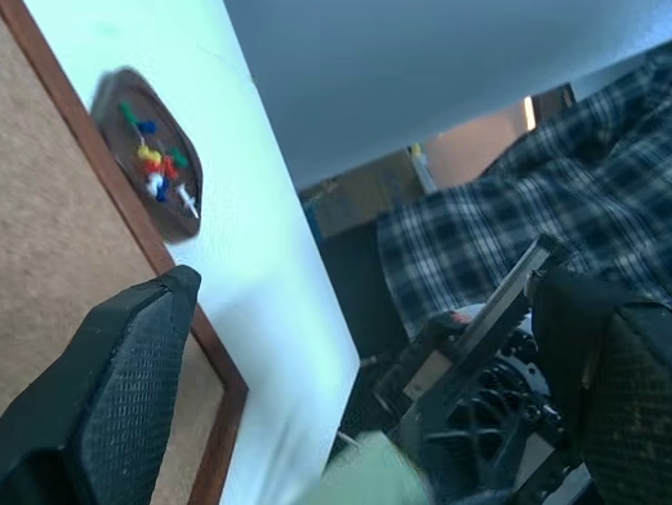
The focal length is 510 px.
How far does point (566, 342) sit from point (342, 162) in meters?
0.81

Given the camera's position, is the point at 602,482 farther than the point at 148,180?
No

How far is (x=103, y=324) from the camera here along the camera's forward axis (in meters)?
0.07

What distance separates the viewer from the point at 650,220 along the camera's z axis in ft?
1.97

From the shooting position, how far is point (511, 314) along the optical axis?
14.4 cm

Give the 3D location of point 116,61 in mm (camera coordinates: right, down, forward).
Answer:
(-137, -119, 310)

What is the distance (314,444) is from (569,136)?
53.9 cm

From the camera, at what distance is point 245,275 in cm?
39.3

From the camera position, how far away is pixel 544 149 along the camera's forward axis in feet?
2.32

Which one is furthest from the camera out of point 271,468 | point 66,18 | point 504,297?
point 271,468

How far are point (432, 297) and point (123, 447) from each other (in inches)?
24.32

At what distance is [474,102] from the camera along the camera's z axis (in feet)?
2.77

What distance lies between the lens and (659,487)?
0.07 metres

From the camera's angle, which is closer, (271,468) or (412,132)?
(271,468)

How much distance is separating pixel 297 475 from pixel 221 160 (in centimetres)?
25.5

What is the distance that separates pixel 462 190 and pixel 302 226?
0.755ft

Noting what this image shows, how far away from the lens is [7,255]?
0.16 metres

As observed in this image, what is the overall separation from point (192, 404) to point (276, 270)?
0.24 meters

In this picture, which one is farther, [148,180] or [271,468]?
[271,468]

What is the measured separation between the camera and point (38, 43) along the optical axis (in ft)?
0.69

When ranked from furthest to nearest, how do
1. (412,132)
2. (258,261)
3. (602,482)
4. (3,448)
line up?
1. (412,132)
2. (258,261)
3. (602,482)
4. (3,448)

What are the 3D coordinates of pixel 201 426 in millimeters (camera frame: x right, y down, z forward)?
(-63, 82, 240)

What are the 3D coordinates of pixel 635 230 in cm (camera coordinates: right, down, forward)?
(35.2, -2.6, 60.5)
